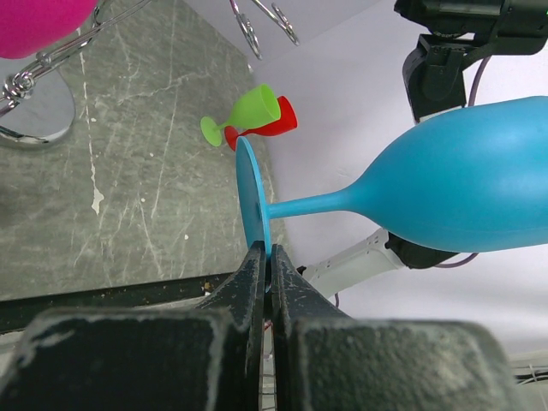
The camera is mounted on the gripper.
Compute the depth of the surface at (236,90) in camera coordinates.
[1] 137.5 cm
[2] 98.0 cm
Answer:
[2]
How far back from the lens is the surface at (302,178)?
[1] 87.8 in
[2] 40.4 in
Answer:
[2]
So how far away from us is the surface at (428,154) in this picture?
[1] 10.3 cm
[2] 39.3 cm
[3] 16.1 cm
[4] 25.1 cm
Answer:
[3]
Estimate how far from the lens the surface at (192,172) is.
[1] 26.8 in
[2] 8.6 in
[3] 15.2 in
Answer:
[1]
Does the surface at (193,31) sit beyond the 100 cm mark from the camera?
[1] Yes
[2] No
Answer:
[2]
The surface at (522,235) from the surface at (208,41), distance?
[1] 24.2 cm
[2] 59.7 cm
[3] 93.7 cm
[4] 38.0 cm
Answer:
[3]
